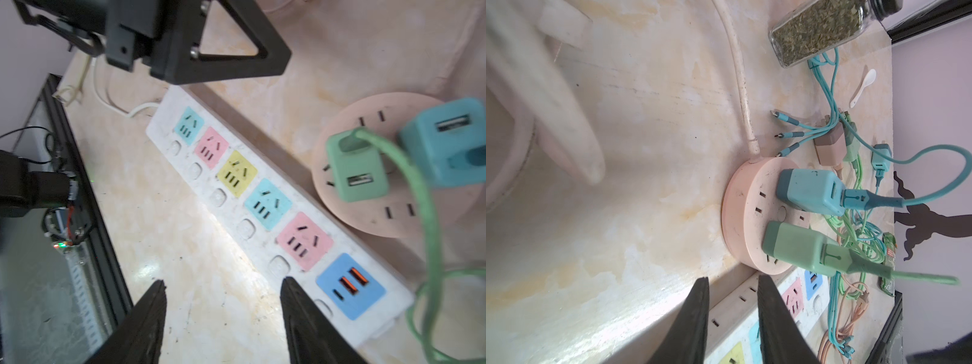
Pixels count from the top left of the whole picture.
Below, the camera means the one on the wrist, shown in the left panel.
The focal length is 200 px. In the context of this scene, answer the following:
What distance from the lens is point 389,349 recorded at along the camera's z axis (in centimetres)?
18.0

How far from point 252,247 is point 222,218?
4.0 centimetres

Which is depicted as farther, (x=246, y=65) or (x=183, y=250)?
(x=183, y=250)

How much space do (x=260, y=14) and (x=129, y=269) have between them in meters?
0.35

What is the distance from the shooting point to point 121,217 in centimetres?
32.1

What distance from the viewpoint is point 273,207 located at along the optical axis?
0.19 metres

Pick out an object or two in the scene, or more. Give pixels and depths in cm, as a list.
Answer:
- blue plug (450, 151): 11.2 cm
- round pink socket hub (365, 224): 16.4 cm
- green plug (355, 169): 12.8 cm

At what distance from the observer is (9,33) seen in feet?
1.23

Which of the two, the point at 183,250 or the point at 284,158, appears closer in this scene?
the point at 284,158

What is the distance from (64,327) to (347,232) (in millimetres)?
510

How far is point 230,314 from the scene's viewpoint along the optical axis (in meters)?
0.24

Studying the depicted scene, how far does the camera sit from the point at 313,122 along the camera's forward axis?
210 mm

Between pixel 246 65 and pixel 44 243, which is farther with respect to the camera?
pixel 44 243

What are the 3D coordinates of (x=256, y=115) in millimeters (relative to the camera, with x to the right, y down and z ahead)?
(15, -72, 233)

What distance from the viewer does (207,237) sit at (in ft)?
0.83

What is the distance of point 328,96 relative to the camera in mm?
205

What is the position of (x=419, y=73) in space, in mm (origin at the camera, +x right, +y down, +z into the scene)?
(143, -84, 179)

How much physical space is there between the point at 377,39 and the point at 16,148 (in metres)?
0.84
